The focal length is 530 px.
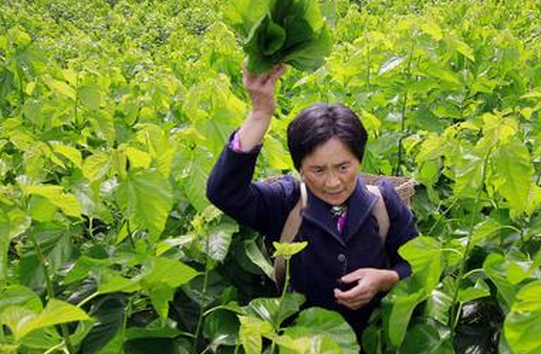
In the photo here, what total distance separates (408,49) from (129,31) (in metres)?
4.35

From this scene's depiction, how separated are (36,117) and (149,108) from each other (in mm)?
404

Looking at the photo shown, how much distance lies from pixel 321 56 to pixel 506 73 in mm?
1691

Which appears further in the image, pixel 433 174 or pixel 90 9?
pixel 90 9

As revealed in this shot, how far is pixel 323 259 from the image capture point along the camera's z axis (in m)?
1.67

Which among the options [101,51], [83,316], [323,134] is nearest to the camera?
[83,316]

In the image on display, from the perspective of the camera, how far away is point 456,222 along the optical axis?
172 centimetres

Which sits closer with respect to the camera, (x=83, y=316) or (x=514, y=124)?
(x=83, y=316)

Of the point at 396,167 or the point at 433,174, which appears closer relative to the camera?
the point at 433,174

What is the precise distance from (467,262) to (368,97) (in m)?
0.99

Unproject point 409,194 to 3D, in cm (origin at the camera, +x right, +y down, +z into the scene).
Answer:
(51, 6, 190)

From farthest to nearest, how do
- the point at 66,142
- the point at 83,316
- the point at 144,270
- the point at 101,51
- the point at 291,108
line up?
the point at 101,51 → the point at 291,108 → the point at 66,142 → the point at 144,270 → the point at 83,316

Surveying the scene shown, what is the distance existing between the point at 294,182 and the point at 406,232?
1.31 ft

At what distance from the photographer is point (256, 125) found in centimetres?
148

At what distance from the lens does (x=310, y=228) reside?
165 cm

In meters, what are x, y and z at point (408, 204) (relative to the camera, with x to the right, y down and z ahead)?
(0.51, 0.10, 1.94)

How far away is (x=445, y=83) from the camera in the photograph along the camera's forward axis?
2253 mm

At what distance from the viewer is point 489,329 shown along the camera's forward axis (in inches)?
58.8

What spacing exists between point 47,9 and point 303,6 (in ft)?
29.7

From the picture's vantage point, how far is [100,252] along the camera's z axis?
4.86 ft

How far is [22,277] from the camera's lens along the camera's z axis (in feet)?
4.60

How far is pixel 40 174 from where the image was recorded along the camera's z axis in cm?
152

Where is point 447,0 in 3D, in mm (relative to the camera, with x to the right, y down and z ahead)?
(2102, -2091, 6078)
